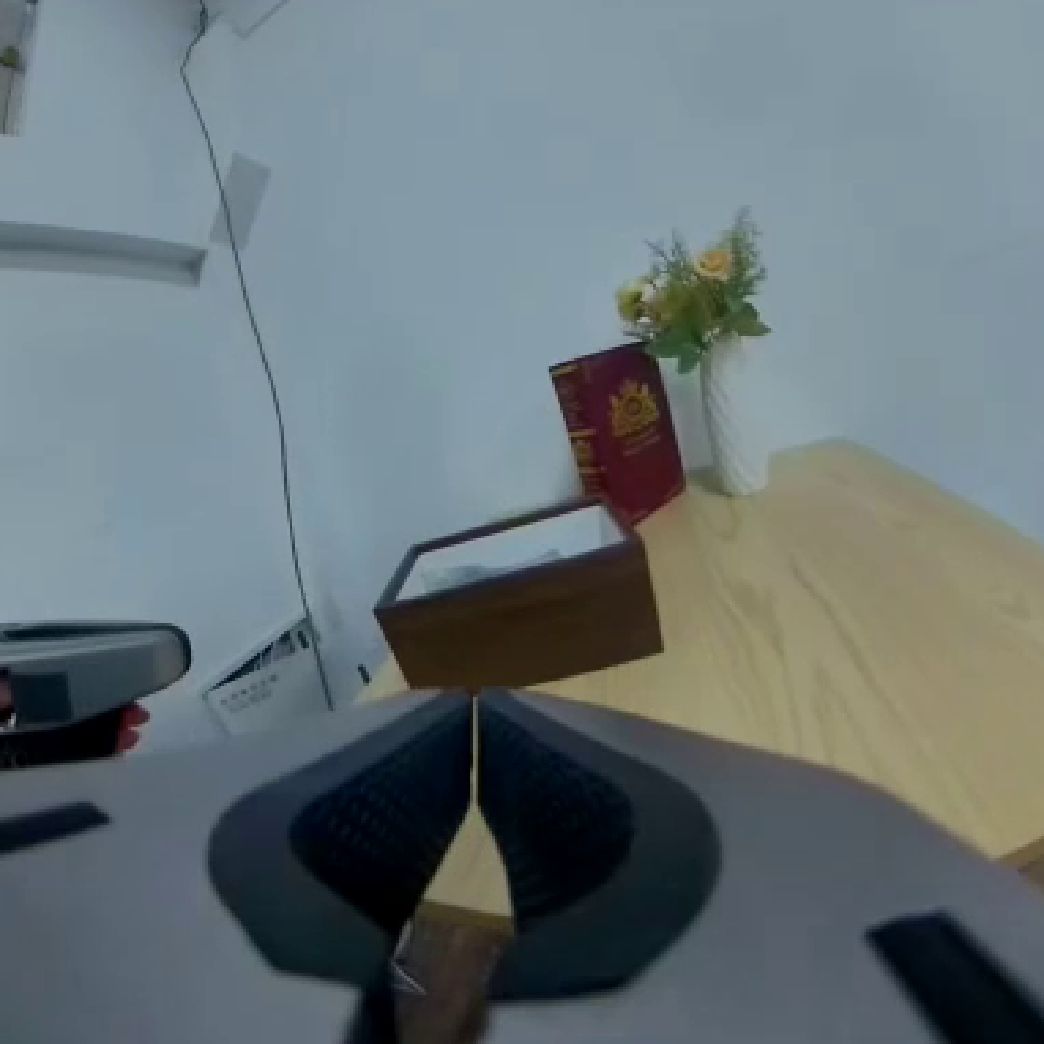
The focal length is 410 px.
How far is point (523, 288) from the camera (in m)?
0.640
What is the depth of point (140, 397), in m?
0.617
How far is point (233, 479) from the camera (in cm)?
78.0
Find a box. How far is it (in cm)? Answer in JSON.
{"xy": [520, 599], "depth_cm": 28.2}
